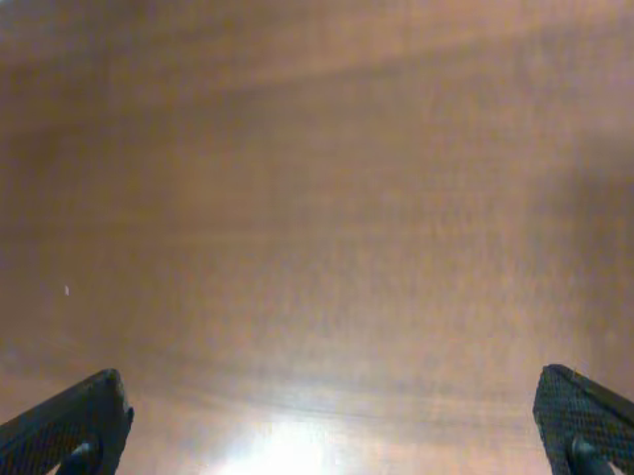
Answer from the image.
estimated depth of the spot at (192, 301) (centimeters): 39.4
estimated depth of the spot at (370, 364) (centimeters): 32.2
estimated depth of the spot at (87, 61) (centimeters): 43.7
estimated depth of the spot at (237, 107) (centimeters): 36.3
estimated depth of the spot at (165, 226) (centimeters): 40.3
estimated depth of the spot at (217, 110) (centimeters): 37.2
